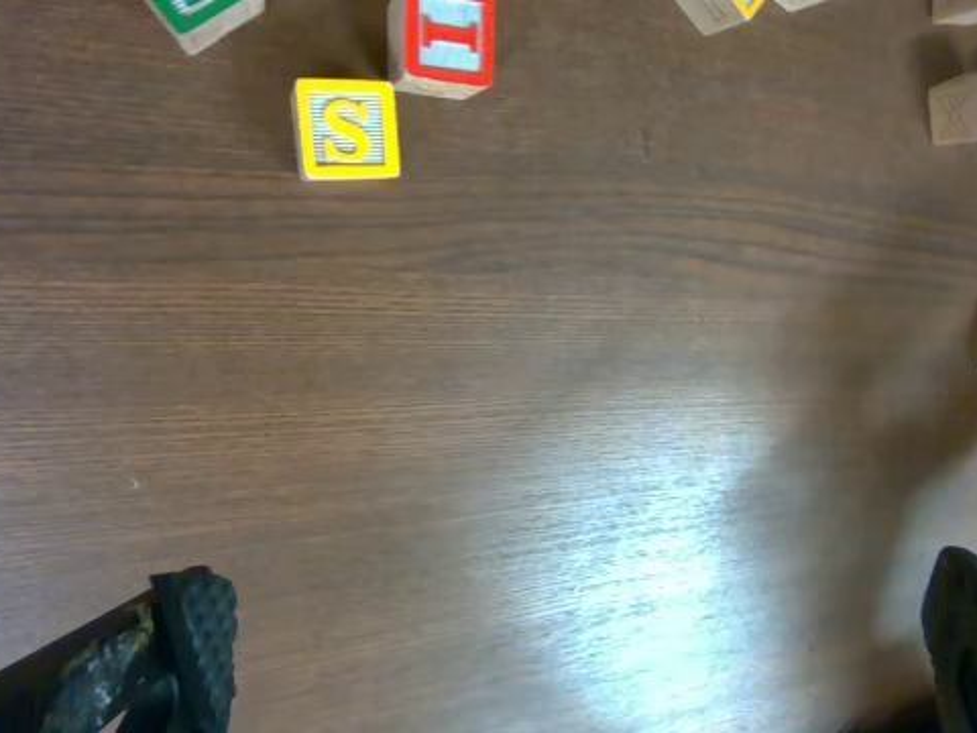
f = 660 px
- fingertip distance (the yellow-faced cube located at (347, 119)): 18cm
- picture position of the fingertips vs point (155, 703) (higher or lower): higher
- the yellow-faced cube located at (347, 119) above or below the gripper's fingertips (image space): above
